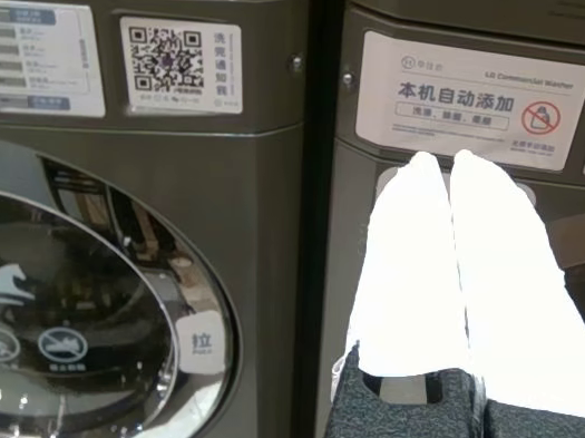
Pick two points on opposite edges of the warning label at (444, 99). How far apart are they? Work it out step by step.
Physical span ≈ 18.9 cm
Endpoints: (361, 86), (577, 120)
Span in pixels = √((577 - 361)² + (120 - 86)²) = 219 px
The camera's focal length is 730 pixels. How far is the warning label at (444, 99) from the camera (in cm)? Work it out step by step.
Distance = focal length · physical span / span in pixels = 730 · 18.9 / 219 = 63.0 cm
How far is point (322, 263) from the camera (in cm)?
80.6
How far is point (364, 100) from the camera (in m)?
0.642
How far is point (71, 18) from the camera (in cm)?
59.2
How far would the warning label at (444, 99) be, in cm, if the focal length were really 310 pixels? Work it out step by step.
Distance = focal length · physical span / span in pixels = 310 · 18.9 / 219 = 26.8 cm
